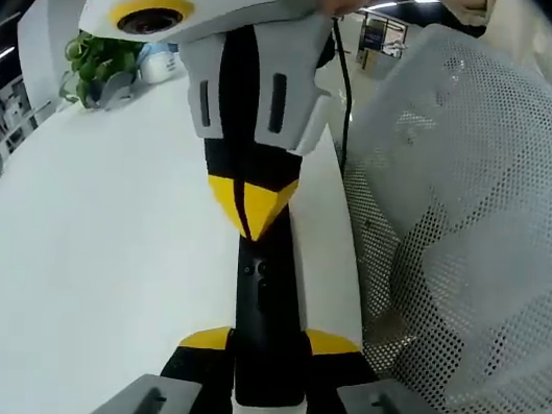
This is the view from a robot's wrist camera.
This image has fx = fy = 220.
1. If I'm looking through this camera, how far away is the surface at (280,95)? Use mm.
Looks like 90 millimeters.
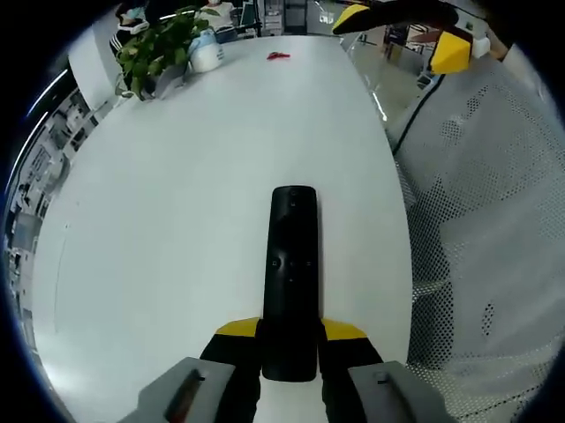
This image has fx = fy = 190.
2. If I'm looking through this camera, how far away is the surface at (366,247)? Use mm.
Looks like 148 millimeters.
